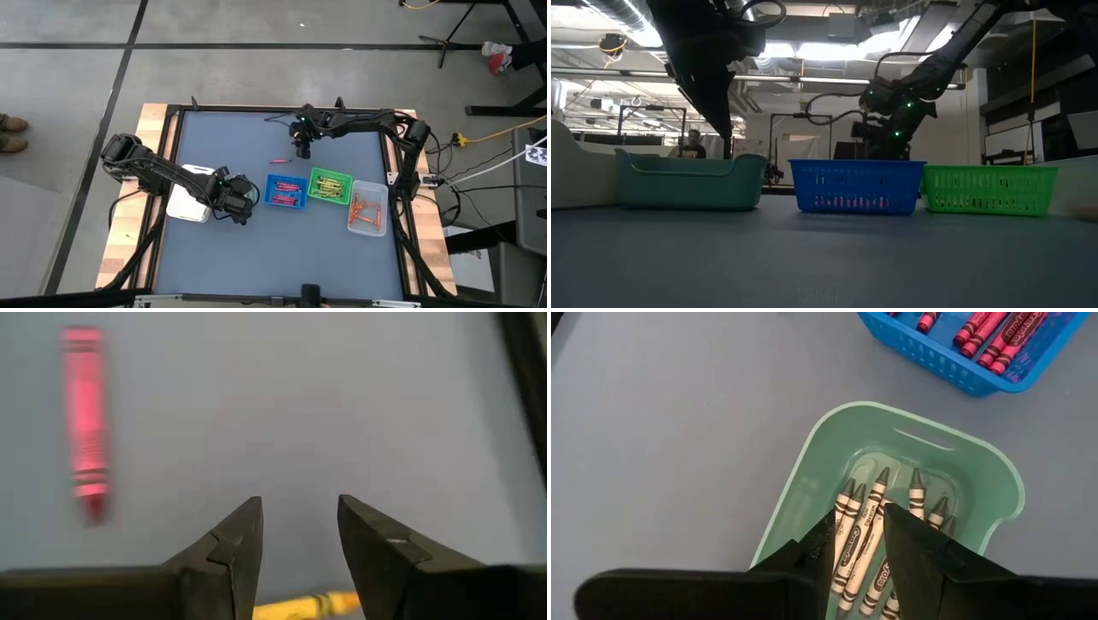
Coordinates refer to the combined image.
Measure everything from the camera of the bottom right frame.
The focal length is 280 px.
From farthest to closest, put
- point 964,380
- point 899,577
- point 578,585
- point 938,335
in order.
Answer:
point 578,585 > point 938,335 > point 964,380 > point 899,577

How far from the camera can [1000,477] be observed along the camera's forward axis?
0.128m

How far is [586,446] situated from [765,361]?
194 mm

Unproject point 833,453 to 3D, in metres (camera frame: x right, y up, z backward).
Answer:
(0.004, 0.010, -0.168)

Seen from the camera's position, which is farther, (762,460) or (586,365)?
(586,365)

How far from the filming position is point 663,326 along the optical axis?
25.2cm

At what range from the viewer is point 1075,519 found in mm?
163

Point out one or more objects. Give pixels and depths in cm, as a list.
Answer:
- teal tray [808,458]: 14.8 cm

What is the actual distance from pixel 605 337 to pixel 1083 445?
1.322 feet

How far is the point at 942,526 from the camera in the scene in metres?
0.171

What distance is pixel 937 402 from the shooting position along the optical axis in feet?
0.619

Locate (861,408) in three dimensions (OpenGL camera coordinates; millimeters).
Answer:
(18, 30, -141)

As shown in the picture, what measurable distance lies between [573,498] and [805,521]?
0.779 ft

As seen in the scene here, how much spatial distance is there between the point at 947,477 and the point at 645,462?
0.245m

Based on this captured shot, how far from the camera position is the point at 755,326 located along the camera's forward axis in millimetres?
229

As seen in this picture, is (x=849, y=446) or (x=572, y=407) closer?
(x=849, y=446)

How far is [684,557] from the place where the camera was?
22.3 centimetres

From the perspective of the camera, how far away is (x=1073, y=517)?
0.535 feet
